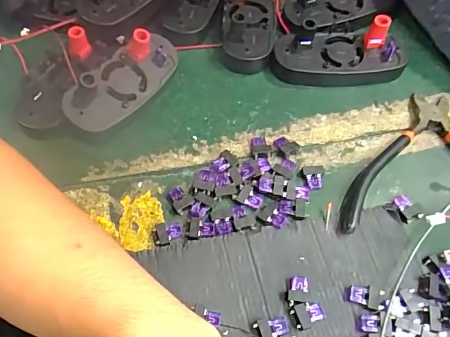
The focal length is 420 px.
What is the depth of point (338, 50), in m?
0.34
